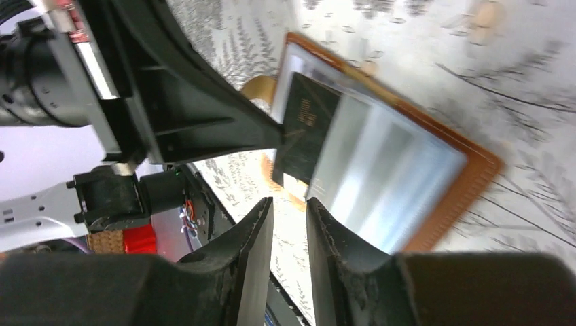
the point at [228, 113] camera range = 18.1 cm
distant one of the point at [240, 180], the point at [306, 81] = the point at [240, 180]
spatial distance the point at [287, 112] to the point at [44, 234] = 35.2 cm
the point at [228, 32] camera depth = 28.3 cm
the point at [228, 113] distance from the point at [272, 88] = 7.1 cm
